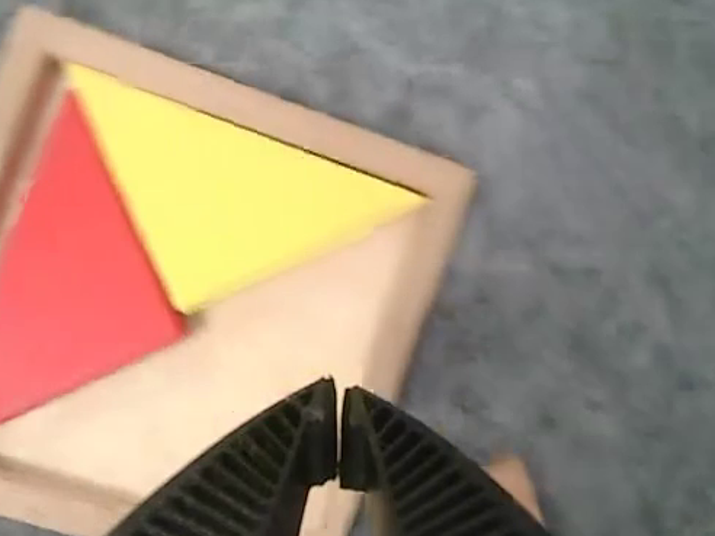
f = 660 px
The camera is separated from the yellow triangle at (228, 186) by 0.167 m.
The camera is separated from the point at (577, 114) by 0.182 m.
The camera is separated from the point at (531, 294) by 0.181 m.
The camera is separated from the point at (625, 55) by 0.183 m.
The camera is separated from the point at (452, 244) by 0.180 m.
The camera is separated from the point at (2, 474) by 0.163 m.
